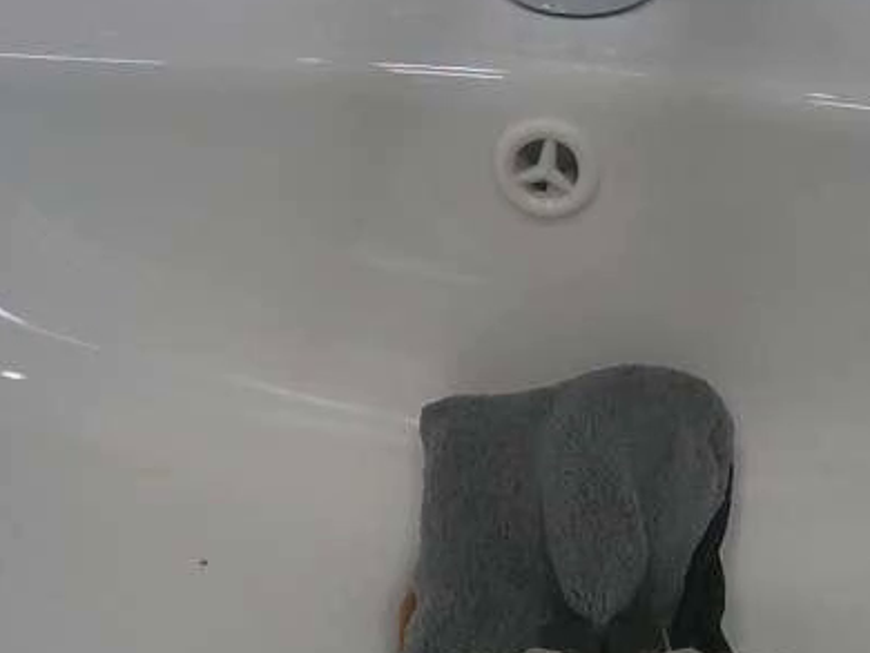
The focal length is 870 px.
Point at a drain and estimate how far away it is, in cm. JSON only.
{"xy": [547, 170], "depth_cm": 24.0}
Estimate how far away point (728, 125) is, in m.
0.229
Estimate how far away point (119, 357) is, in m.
0.273
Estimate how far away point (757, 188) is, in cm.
23.6
